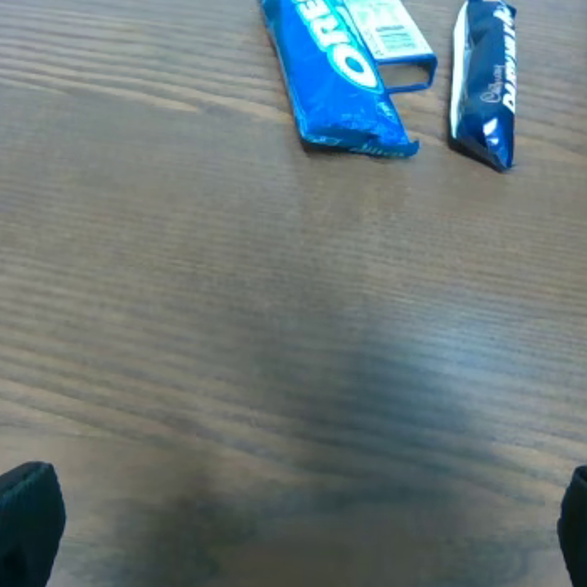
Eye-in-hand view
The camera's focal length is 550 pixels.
How far must I push the gripper forward so the fingertips line up with the dark blue packet @ (342, 106)? No need to be exact. Spell it out.
Answer: eight inches
So is the dark blue packet @ (342, 106) left of the fingers, or right of them?
Answer: right
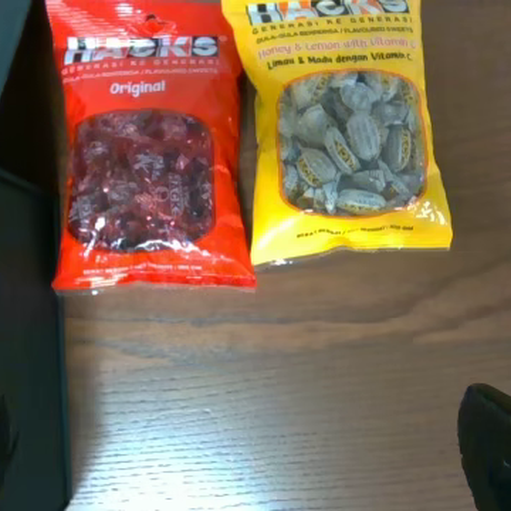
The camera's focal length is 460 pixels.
How far must I push the gripper forward so the fingertips line up with the yellow packet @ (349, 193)? No need to be exact. Spell it out.
Answer: six inches
So is the yellow packet left of the fingers, or right of them?
Answer: right
